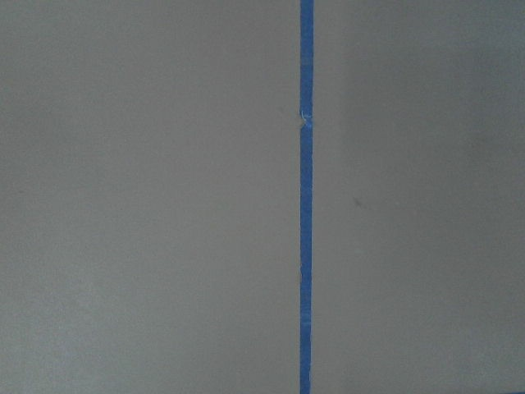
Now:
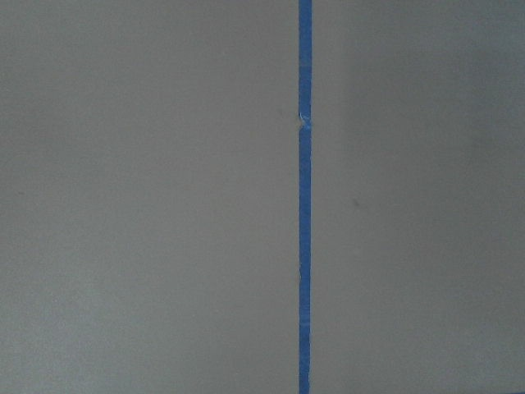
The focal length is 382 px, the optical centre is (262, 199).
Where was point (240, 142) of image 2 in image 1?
[241, 140]
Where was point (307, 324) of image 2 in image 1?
[308, 323]
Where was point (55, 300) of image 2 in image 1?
[55, 299]
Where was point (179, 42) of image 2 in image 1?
[180, 40]
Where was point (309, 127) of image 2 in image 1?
[311, 126]
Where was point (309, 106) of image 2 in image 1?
[310, 104]
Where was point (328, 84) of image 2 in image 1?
[329, 82]
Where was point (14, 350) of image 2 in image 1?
[14, 350]
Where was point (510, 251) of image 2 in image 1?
[511, 250]
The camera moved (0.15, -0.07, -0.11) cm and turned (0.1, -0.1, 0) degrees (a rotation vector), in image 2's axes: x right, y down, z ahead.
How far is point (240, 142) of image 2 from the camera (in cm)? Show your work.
Match in image 1: (241, 140)
Lens distortion: small
Corrected for the turn = (241, 140) rotated by (-0.1, 0.1, 0) degrees = (242, 141)
Disparity in x = 242 - 240 = 2 px, too small to triangulate
Depth by eye ≈ 30.3 cm
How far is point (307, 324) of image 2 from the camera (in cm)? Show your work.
Match in image 1: (308, 323)
Lens distortion: small
Corrected for the turn = (308, 323) rotated by (-0.1, 0.1, 0) degrees = (309, 324)
Disparity in x = 309 - 307 = 2 px, too small to triangulate
Depth by eye ≈ 33.4 cm
